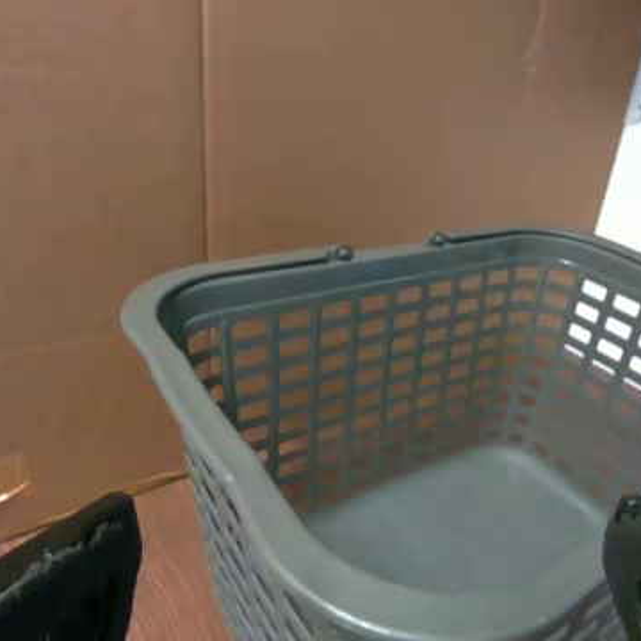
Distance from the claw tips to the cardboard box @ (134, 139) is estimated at 41.2 centimeters.
